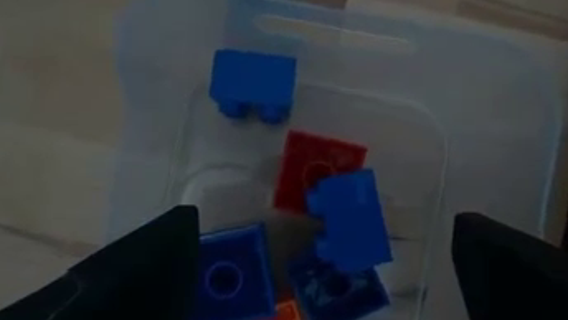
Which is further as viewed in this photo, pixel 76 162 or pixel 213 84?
pixel 76 162

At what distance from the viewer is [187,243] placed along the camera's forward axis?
0.094 m

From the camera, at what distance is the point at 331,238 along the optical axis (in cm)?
18.1

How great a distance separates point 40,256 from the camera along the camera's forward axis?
242mm

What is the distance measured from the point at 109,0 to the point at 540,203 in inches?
8.48

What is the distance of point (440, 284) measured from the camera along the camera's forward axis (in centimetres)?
23.9

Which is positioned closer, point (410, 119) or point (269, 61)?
point (269, 61)

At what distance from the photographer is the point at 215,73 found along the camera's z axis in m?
0.206

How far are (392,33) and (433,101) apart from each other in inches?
1.40

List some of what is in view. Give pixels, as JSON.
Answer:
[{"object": "clear bin", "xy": [509, 117]}]

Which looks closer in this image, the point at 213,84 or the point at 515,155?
the point at 213,84

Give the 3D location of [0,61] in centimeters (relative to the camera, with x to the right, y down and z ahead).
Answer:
(-13.1, -4.5, 24.4)

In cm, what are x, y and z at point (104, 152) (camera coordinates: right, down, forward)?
(-8.1, -0.3, 24.2)

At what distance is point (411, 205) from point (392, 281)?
0.113ft

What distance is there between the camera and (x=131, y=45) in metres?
0.243

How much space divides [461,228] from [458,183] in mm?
143

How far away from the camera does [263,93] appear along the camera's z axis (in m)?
0.205

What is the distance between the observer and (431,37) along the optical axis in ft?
0.786
